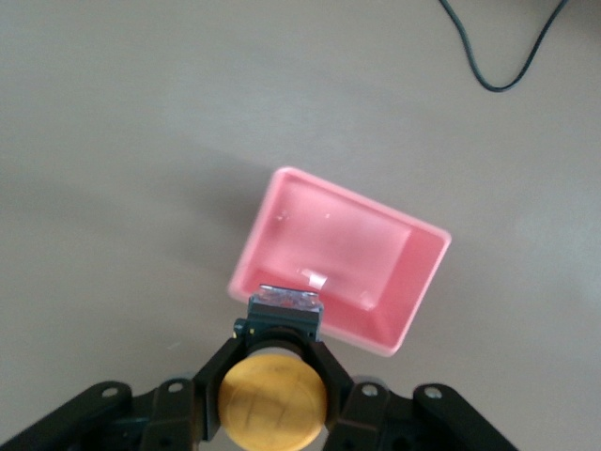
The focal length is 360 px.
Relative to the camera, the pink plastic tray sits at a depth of 35.3 centimetres.
